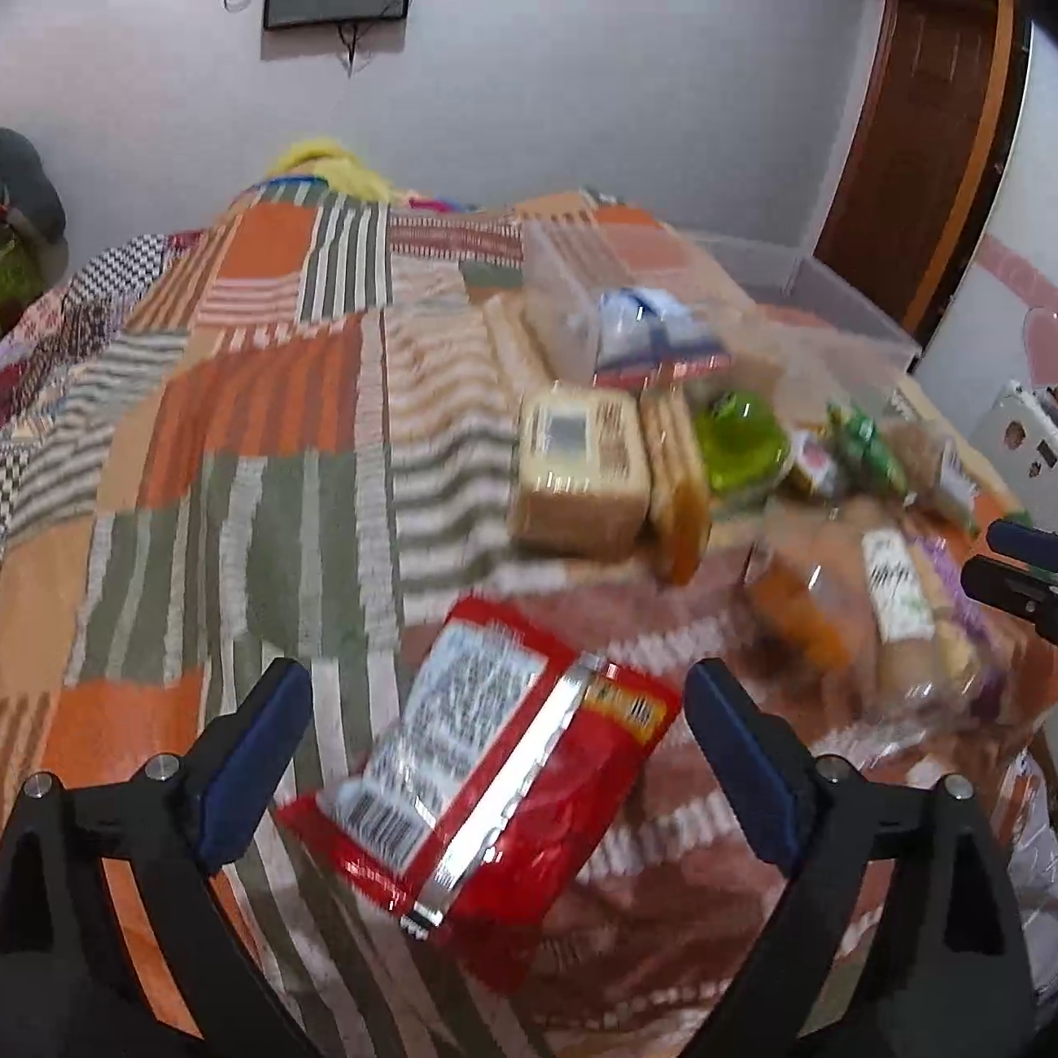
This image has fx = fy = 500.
What's the camera's distance to the red packet seen at (500,774)? Give it in m. A rough figure will do. Answer in JSON.
Answer: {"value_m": 0.13}
Where in the image do you see a yellow cracker pack, and how far from the camera (in m)? Answer in JSON.
Answer: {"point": [581, 465], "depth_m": 0.20}
Give the pixel coordinates of the striped bedspread. Answer in JSON.
Answer: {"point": [239, 505]}
